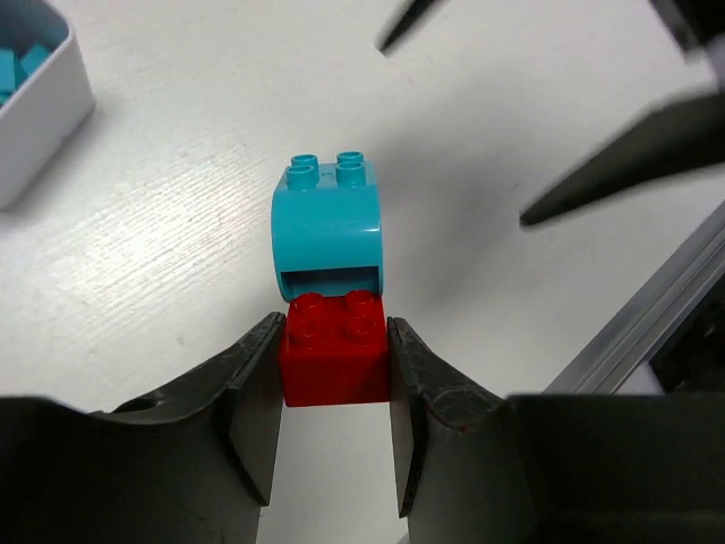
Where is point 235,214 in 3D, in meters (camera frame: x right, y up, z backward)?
(-0.080, 0.041, -0.299)

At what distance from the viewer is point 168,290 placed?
0.912 ft

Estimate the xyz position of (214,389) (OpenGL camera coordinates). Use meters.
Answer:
(-0.027, -0.022, -0.084)

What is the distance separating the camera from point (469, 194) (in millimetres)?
370

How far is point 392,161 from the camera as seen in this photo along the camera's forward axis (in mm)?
347

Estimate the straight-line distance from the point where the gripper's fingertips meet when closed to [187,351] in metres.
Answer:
0.165

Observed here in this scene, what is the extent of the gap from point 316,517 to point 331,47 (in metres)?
0.340

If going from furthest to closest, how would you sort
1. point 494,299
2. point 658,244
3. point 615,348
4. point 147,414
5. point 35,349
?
point 658,244 > point 615,348 > point 494,299 > point 35,349 > point 147,414

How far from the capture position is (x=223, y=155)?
30.0 cm

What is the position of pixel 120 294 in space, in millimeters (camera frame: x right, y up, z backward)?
(-142, -11, -268)

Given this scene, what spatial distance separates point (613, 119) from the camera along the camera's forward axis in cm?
44.5

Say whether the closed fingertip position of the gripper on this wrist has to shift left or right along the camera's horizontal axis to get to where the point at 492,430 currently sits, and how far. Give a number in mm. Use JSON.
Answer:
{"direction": "right", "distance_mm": 19}

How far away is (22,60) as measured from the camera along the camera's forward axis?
22.8 cm

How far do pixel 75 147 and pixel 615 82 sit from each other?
49.2 cm

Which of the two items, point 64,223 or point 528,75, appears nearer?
point 64,223

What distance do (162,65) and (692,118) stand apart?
294 mm

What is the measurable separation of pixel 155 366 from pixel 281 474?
4.19 inches

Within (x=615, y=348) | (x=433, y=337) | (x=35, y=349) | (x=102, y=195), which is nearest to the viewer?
(x=35, y=349)

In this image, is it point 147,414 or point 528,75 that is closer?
point 147,414

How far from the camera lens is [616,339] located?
16.22 inches

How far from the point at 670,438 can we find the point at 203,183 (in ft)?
0.978

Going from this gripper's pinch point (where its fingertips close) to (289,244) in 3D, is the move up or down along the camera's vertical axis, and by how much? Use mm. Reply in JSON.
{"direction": "up", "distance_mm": 26}

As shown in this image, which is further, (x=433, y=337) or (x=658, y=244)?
(x=658, y=244)

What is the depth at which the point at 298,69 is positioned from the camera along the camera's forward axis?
0.328 m

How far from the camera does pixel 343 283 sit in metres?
0.147

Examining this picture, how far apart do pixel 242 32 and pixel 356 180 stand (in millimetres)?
242

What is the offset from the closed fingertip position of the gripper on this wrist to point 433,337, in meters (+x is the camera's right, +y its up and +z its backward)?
(0.066, -0.030, -0.193)
